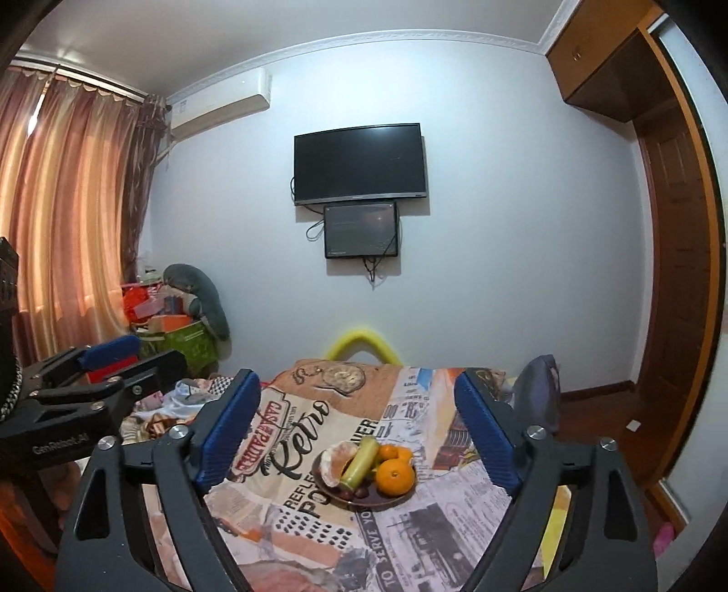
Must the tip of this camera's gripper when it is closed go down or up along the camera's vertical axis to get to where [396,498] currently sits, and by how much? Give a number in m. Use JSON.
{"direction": "down", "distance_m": 0.290}

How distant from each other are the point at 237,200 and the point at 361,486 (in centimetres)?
172.1

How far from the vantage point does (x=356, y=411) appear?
696 mm

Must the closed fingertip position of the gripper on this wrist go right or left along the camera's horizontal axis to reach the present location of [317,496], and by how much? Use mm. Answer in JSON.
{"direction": "left", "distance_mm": 68}

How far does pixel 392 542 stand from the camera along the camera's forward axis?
303 mm

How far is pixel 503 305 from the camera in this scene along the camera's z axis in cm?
144.1

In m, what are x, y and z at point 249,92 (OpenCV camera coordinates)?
(-0.678, -1.336, 1.332)

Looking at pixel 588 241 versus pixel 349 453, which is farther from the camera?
pixel 588 241

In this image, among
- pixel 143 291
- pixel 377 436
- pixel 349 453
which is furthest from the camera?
pixel 143 291

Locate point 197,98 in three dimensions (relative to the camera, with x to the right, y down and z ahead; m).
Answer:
(-1.151, -1.477, 1.395)

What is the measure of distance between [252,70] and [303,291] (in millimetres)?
1560

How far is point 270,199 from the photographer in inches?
62.09

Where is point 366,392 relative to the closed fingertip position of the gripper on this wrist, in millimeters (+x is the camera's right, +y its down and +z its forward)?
(29, 219, 640)

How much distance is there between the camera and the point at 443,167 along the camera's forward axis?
54.25 inches

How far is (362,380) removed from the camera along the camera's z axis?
826mm

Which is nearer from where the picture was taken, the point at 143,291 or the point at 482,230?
the point at 482,230

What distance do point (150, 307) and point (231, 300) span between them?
0.552 metres

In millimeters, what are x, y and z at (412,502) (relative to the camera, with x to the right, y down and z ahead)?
(96, 342, 386)

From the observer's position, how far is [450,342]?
5.023ft

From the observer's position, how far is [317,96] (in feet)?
4.643

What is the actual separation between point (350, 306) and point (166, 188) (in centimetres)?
170.6

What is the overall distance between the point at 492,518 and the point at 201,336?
177.7 cm

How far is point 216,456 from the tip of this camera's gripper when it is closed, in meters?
0.073

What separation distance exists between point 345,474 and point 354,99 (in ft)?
5.892

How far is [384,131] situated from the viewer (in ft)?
4.377

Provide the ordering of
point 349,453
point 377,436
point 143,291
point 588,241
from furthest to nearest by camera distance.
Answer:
1. point 143,291
2. point 588,241
3. point 377,436
4. point 349,453

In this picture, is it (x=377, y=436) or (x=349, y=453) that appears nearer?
(x=349, y=453)
